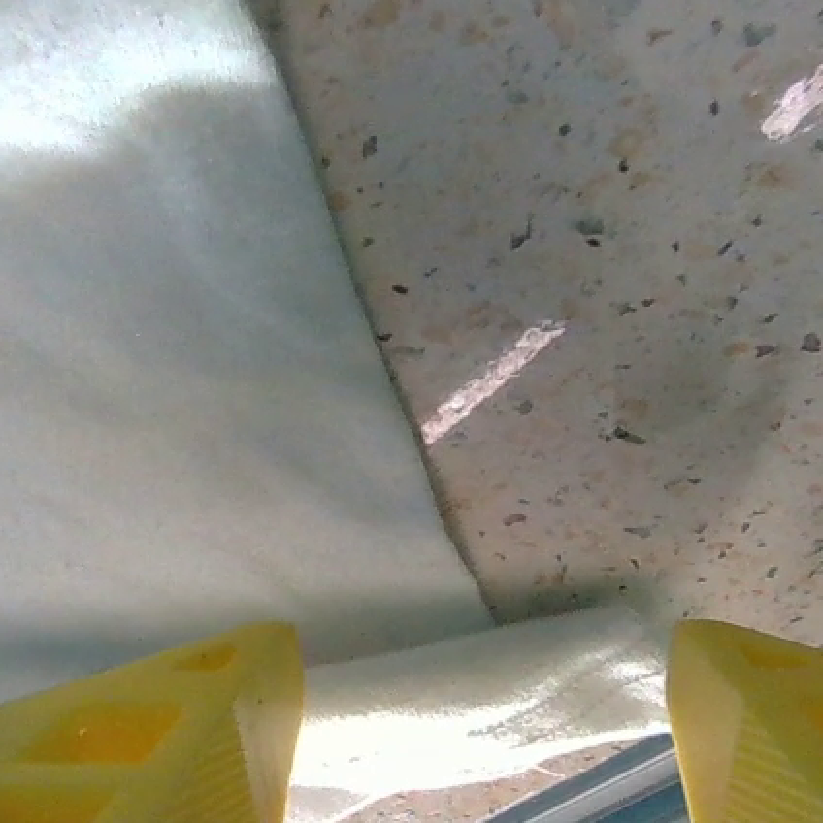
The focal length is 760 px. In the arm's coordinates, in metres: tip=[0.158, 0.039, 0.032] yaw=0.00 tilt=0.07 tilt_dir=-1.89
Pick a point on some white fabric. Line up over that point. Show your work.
White fabric: pixel (131, 441)
Going straight down, the gripper lands at: (486, 524)
Gap right in the image ≈ -0.051 m
Gap up in the image ≈ 0.016 m
Image right, in the arm's axes = (cos(yaw), sin(yaw)) = (cos(0.00), sin(0.00)) = (1.000, 0.000)
Image up, in the arm's axes = (-sin(yaw), cos(yaw)) = (0.000, 1.000)
Move = gap right × image right + gap up × image up = -0.051 × (1.000, 0.000) + 0.016 × (0.000, 1.000) = (-0.051, 0.016) m
New position = tip + move = (0.158, 0.039) + (-0.051, 0.016) = (0.107, 0.055) m
Distance to move = √((-0.051)² + 0.016²) = 0.053 m
Already lined up (within 0.02 m)? 0.053 ≥ 0.02, so no
